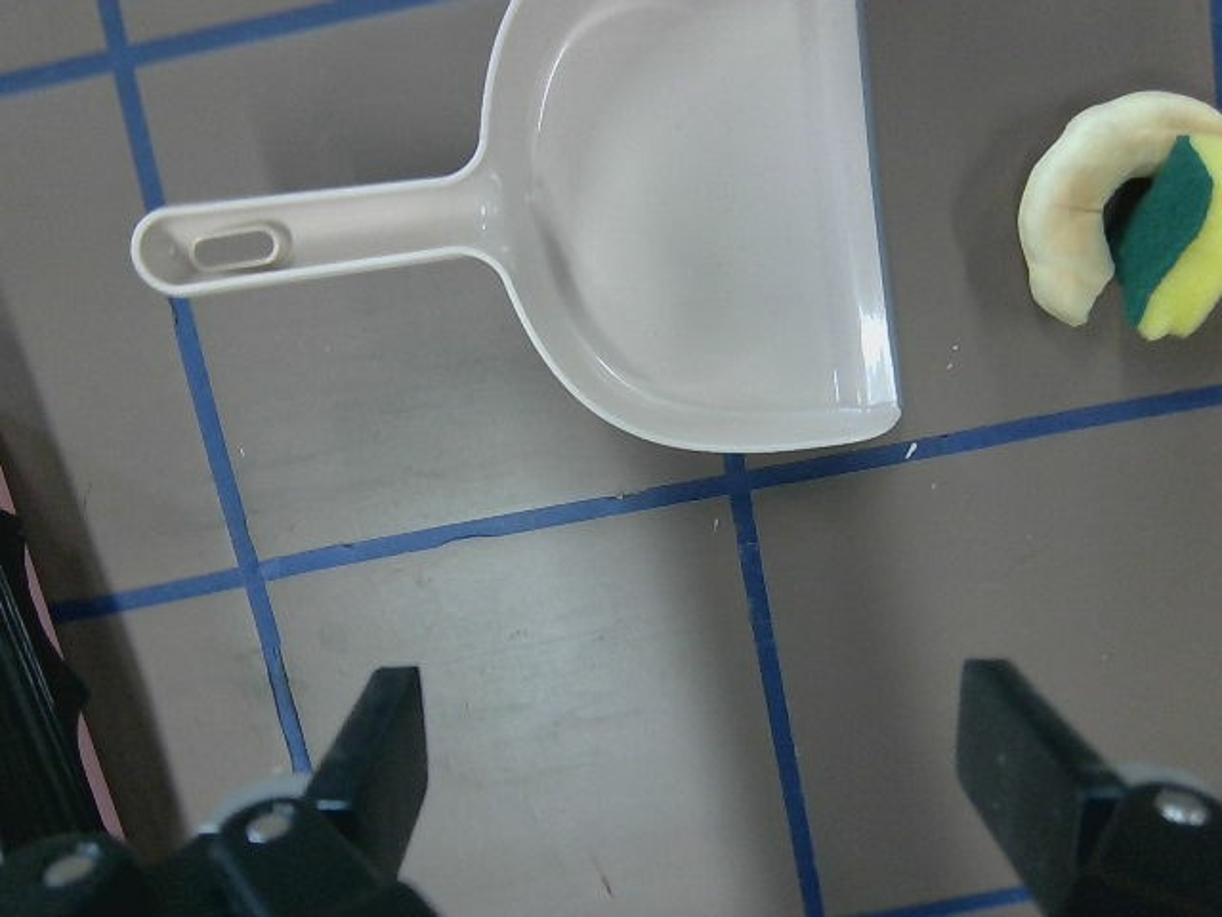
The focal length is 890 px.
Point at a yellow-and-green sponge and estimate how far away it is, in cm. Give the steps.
Pixel: (1169, 249)
Endpoints: (1167, 157), (1167, 333)
Apparent span = 333 - 157 = 176 px
True span ~ 7.0 cm
Distance = focal length * true span / apparent span = 890 * 7.0 / 176 = 35.4 cm
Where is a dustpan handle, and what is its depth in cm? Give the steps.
Pixel: (193, 249)
Endpoints: (132, 257), (500, 211)
Apparent span = sqrt((500 - 132)**2 + (257 - 211)**2) = 371 px
True span ~ 13.2 cm
Distance = focal length * true span / apparent span = 890 * 13.2 / 371 = 31.7 cm
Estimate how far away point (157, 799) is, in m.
0.450
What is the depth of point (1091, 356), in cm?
40.8
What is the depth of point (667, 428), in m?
0.374
